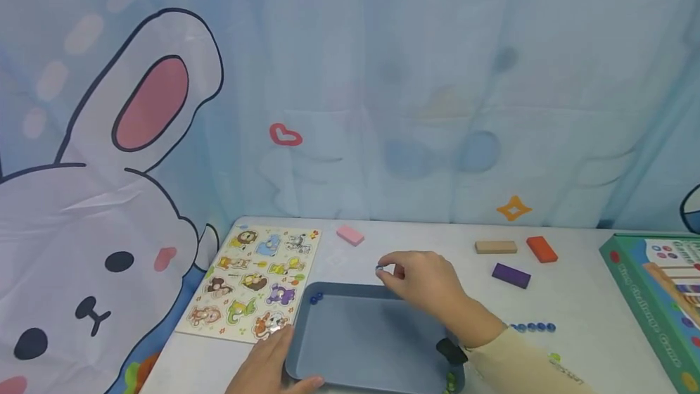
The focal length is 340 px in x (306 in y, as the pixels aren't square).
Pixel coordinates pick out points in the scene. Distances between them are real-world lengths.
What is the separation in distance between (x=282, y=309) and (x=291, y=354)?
0.093 m

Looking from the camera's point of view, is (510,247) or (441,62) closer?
(441,62)

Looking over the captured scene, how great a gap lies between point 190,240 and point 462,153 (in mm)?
559

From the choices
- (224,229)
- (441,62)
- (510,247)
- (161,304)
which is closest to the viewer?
(441,62)

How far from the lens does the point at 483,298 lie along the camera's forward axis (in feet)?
2.063

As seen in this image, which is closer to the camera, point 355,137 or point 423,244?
point 355,137

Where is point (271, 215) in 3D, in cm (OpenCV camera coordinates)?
(-19.8, 5.2, 84.2)

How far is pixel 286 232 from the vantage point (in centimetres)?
79.7

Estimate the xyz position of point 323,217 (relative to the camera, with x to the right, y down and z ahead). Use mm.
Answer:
(-66, 58, 837)

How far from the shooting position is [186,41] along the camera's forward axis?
0.527m

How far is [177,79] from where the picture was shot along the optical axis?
531mm

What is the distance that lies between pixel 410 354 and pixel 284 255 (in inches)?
13.38

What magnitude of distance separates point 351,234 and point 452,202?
23.5cm

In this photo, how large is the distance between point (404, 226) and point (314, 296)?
278 millimetres

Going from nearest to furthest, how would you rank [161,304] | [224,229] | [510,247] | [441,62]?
[441,62]
[161,304]
[510,247]
[224,229]

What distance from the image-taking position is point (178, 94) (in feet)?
1.772

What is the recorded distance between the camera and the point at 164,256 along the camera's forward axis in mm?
592

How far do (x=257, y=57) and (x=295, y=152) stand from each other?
21.8 centimetres

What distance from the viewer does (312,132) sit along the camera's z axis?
65.4 cm

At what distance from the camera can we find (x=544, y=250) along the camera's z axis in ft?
2.241

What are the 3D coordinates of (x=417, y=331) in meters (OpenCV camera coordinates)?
(0.115, 0.259, 0.590)

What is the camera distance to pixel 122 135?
467 millimetres

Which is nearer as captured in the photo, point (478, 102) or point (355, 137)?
point (478, 102)
